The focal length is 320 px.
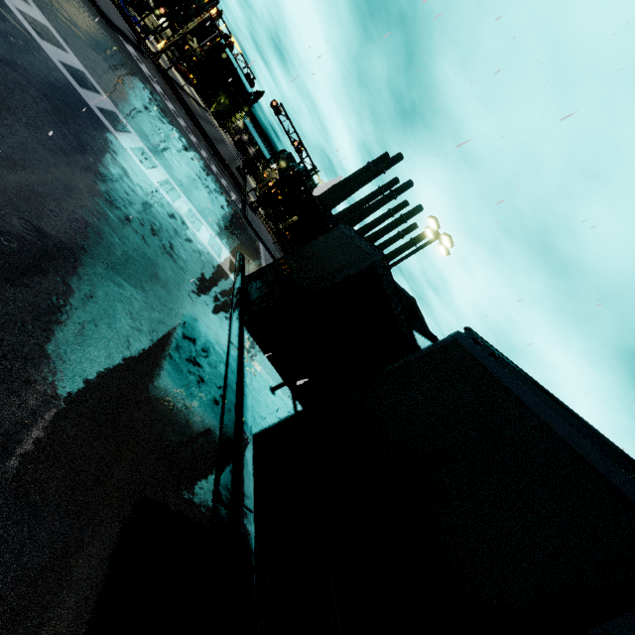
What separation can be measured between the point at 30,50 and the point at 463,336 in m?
13.1

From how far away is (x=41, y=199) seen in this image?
5.62m

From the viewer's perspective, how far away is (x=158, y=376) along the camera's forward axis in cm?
578

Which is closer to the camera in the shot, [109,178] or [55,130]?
[55,130]

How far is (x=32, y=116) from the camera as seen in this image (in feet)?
22.5

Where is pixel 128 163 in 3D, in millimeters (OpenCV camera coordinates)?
(-6237, -5091, 10477)

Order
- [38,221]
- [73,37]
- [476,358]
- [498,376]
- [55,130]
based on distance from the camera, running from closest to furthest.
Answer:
[498,376], [476,358], [38,221], [55,130], [73,37]

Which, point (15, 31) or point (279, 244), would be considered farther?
point (279, 244)

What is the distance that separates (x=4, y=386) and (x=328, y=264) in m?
4.95

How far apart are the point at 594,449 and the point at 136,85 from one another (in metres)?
25.4

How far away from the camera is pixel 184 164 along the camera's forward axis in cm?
1839

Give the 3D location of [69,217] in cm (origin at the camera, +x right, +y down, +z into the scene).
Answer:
(-473, -191, 607)

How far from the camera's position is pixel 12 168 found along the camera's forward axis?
5418 mm

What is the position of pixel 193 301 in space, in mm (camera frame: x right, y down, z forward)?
(-3502, -464, 9000)

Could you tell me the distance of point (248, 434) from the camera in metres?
6.93

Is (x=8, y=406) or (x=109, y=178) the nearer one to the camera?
(x=8, y=406)

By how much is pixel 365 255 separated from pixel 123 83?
18301mm

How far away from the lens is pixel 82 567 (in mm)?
3139

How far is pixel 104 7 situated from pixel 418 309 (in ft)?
191

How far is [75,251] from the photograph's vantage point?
5.68 meters

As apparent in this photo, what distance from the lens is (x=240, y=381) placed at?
327 inches

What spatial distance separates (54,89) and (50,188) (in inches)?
193

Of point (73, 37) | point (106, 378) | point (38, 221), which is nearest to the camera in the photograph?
point (106, 378)
